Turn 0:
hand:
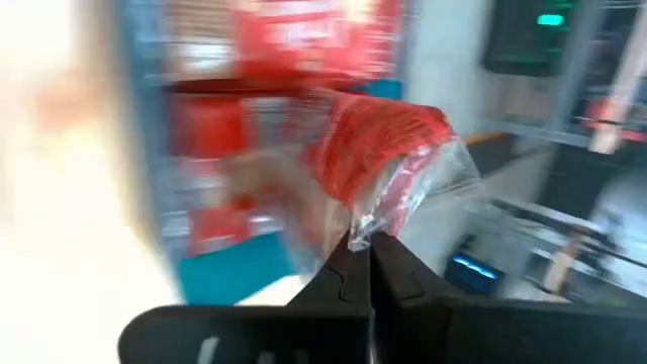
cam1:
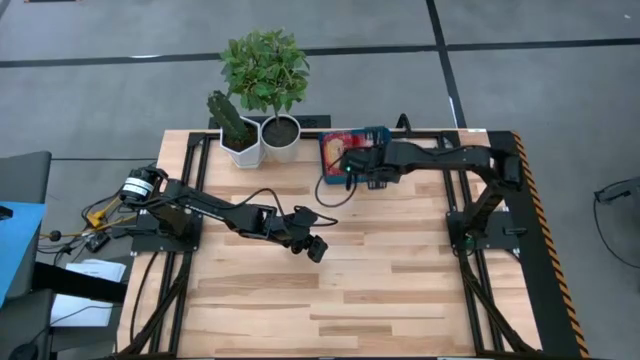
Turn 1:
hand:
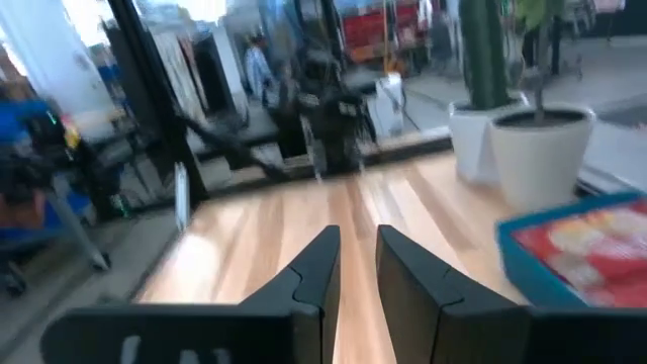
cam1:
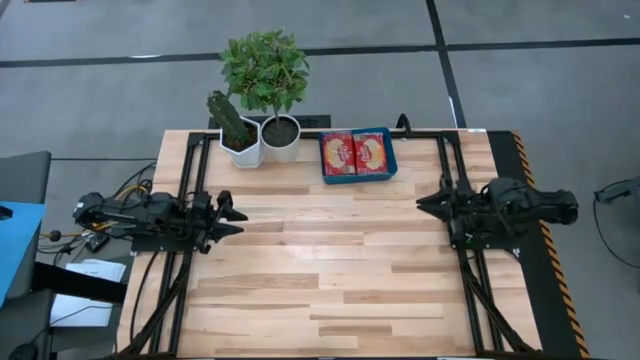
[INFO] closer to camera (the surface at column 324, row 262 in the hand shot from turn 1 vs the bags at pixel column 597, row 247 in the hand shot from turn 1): the surface at column 324, row 262 in the hand shot from turn 1
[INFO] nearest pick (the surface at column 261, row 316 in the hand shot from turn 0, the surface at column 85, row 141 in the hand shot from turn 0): the surface at column 261, row 316 in the hand shot from turn 0
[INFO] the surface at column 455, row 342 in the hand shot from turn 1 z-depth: 5.3 cm
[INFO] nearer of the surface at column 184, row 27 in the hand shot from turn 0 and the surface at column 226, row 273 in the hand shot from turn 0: the surface at column 184, row 27 in the hand shot from turn 0
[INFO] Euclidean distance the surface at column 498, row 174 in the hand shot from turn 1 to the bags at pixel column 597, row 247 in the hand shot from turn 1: 21.9 cm
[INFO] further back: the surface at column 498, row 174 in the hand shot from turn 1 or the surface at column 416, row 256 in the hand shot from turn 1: the surface at column 498, row 174 in the hand shot from turn 1
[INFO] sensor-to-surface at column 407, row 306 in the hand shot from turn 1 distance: 7.4 cm
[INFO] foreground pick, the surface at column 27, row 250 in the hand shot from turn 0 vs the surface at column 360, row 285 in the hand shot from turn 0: the surface at column 360, row 285 in the hand shot from turn 0
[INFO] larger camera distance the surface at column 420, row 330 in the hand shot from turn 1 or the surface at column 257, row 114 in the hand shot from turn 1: the surface at column 257, row 114 in the hand shot from turn 1
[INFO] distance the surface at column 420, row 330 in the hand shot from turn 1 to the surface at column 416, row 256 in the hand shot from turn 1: 1.9 cm
